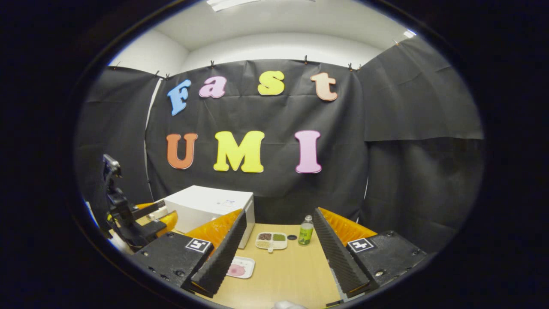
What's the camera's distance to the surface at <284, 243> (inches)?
22.5in

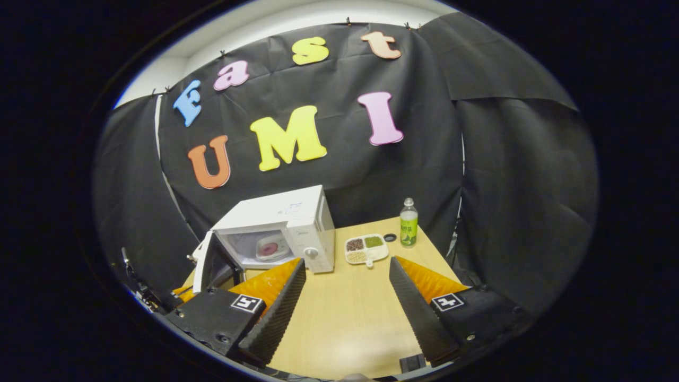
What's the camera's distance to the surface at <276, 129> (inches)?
28.8in

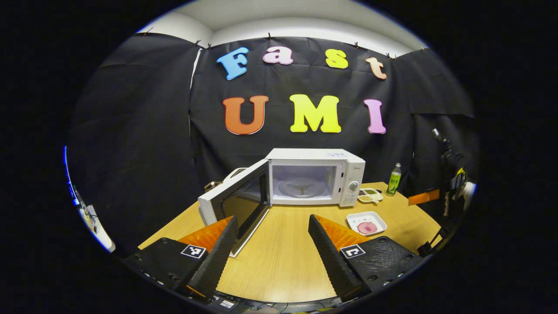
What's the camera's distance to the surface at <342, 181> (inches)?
20.4in

